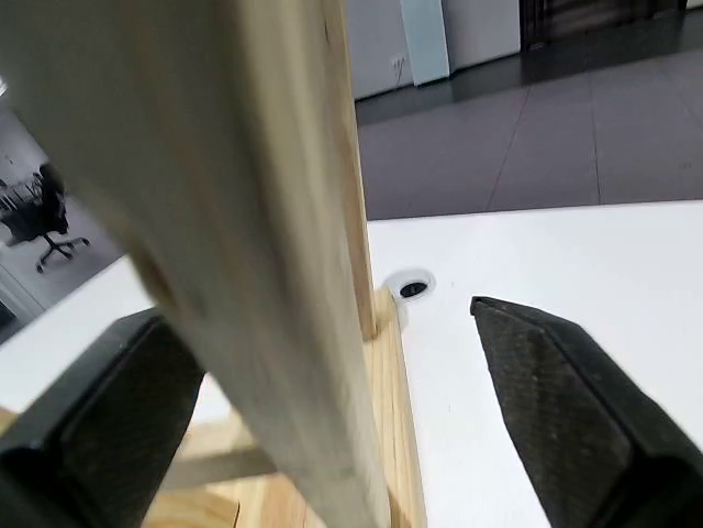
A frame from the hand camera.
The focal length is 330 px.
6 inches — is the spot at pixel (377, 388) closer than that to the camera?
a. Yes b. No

b.

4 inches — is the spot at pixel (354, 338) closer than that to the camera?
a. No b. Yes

b.

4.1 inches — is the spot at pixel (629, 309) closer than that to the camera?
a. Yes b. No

b.

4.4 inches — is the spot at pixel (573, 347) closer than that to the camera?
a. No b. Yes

b.

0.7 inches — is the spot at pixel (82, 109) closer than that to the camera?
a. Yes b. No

b.

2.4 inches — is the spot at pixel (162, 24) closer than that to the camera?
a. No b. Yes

b.

